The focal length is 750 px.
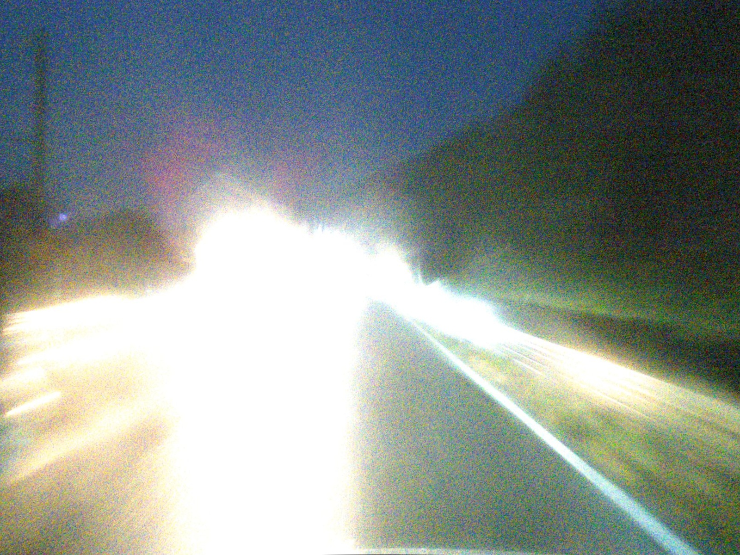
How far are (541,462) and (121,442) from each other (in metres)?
3.81

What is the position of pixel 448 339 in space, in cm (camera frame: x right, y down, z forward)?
(189, 141, 1777)

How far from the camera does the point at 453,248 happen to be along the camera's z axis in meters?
48.4

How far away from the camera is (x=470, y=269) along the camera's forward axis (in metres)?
39.7

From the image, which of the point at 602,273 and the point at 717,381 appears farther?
the point at 602,273

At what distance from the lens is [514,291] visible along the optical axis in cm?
2541

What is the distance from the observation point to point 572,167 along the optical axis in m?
30.5

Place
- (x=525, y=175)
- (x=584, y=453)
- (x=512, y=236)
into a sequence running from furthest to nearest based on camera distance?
(x=525, y=175) → (x=512, y=236) → (x=584, y=453)

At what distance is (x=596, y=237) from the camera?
75.4 ft

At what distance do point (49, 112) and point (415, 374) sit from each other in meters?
18.2

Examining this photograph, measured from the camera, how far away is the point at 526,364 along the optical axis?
1149cm

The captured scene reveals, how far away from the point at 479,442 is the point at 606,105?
2588 centimetres

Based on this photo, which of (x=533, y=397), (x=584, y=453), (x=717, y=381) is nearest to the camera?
(x=584, y=453)

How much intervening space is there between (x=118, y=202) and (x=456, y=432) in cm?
1820

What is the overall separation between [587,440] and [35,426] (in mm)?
4781

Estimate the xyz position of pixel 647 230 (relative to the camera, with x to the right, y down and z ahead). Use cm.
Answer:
(723, -118, 1933)

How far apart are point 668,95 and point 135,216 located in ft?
54.4

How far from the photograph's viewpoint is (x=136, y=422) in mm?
7596

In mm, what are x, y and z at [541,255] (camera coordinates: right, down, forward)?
(6616, -812, 28666)

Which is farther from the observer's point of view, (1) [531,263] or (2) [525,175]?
(2) [525,175]

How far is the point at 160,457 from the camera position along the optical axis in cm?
628

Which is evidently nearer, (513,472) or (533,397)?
(513,472)

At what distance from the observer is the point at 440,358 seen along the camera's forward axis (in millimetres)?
14276
